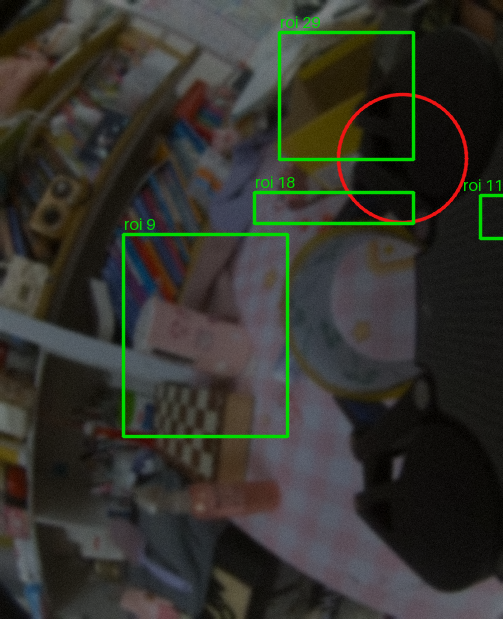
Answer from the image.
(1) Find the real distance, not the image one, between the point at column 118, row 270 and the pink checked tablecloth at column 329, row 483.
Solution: Approximately 553 millimeters
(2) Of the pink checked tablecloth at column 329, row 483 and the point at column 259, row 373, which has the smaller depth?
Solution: The pink checked tablecloth at column 329, row 483
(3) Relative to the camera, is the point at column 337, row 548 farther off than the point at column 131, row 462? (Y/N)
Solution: N
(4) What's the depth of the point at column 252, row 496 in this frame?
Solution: Approximately 273 millimeters
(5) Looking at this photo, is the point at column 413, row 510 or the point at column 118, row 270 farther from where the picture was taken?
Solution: The point at column 118, row 270
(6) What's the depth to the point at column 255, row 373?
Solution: Approximately 411 millimeters
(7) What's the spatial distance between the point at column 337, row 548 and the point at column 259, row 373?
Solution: Approximately 258 millimeters
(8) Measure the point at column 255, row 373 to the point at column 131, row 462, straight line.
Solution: Approximately 442 millimeters
